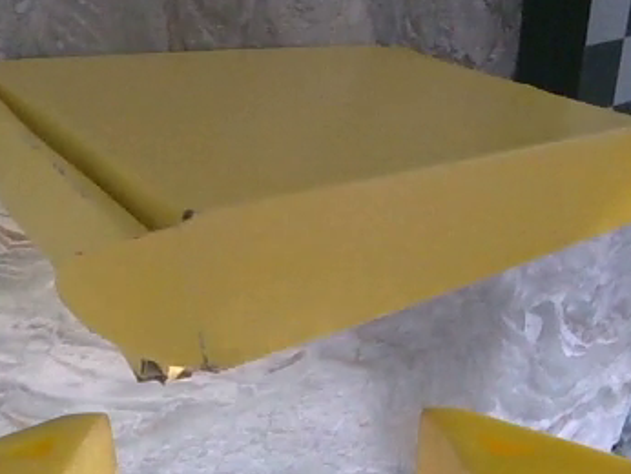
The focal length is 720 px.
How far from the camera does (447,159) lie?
0.605 ft

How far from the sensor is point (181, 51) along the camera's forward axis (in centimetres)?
27.0

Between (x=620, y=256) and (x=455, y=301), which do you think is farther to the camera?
(x=620, y=256)

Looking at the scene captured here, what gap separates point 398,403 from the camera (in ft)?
1.50

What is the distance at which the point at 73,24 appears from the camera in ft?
0.78

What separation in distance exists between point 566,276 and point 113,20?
409 millimetres

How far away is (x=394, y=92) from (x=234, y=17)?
0.258 ft

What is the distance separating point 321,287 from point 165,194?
0.126 feet

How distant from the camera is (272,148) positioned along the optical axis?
175mm

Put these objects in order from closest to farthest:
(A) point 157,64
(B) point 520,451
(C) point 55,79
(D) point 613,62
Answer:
(B) point 520,451 < (C) point 55,79 < (A) point 157,64 < (D) point 613,62

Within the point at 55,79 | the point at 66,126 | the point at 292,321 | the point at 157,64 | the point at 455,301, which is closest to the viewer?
the point at 292,321

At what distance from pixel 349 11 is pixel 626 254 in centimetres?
38.9

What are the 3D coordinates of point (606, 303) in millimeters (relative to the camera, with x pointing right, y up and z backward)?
(236, -53, -612)

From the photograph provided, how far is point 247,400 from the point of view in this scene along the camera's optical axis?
364 millimetres

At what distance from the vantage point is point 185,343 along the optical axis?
0.428 feet

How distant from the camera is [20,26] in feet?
0.74

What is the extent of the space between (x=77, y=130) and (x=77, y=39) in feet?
0.29

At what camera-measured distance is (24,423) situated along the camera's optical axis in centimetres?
28.2

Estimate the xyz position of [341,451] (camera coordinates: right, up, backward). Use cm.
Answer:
(1.4, -12.5, -43.4)

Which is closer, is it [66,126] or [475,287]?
[66,126]

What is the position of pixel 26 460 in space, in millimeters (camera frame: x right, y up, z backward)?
(-31, -24, -77)

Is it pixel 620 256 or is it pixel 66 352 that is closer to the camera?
pixel 66 352

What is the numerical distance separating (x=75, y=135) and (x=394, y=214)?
0.08 m
